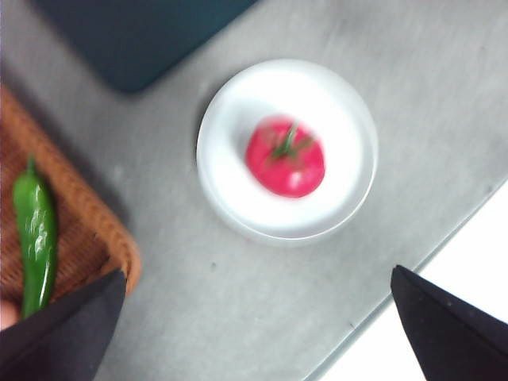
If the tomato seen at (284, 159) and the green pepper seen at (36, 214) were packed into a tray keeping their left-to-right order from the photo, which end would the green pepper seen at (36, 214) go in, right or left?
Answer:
left
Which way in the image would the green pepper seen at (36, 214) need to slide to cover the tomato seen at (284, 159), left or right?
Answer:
right
